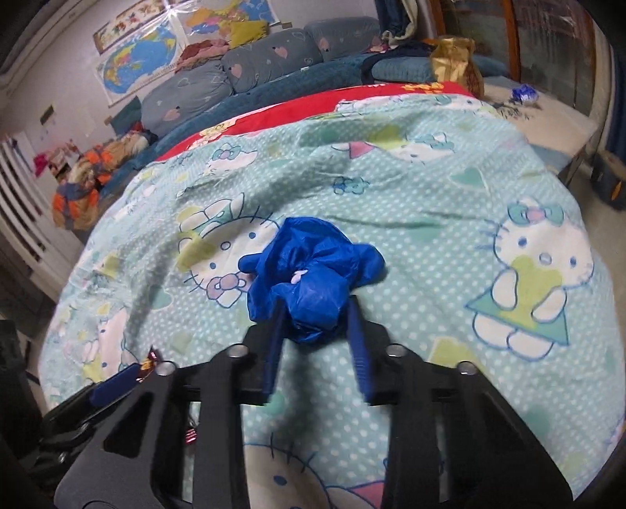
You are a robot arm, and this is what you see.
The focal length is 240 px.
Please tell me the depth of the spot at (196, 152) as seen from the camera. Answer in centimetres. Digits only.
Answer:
35.7
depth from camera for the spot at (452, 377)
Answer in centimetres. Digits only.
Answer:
6.4
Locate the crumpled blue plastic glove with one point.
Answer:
(313, 274)
